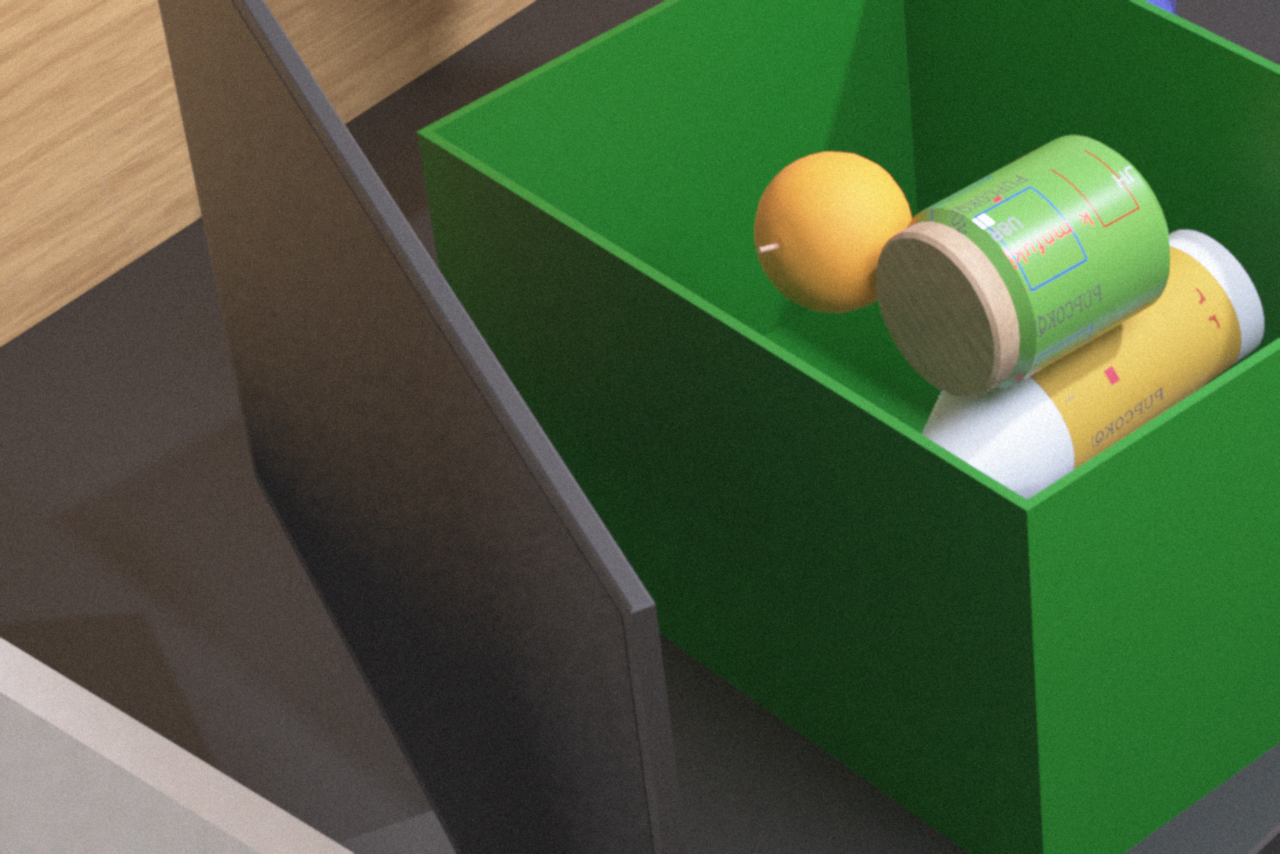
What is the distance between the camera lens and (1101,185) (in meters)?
1.704

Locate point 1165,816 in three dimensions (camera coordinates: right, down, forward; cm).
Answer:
(22.9, 17.0, 169.2)

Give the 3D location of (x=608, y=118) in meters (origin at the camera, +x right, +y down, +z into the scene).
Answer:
(-0.015, -0.147, 1.856)

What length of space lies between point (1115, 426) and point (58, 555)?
53.1 cm

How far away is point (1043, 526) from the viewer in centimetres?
153.9

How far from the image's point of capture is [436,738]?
1.565 metres

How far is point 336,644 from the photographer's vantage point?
1.845m

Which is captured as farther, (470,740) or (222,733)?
(222,733)

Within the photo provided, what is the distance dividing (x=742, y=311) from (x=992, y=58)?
183 millimetres

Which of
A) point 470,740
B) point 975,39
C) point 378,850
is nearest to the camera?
point 470,740

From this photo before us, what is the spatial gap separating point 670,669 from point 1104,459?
0.326 metres

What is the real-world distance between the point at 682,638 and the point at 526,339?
6.21 inches

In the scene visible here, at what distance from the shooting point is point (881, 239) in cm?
172.3

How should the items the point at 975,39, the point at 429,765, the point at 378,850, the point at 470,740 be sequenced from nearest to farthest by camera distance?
the point at 470,740 < the point at 429,765 < the point at 378,850 < the point at 975,39

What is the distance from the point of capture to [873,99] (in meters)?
1.976

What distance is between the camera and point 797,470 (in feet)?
5.429

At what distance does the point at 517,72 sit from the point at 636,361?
53.9cm

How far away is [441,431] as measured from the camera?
4.461 ft

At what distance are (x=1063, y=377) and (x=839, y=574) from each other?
0.156m

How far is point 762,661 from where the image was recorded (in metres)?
1.760

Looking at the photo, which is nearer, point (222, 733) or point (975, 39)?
point (222, 733)

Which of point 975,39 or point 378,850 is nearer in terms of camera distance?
point 378,850

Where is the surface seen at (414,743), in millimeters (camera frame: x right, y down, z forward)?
(-94, 132, 1620)
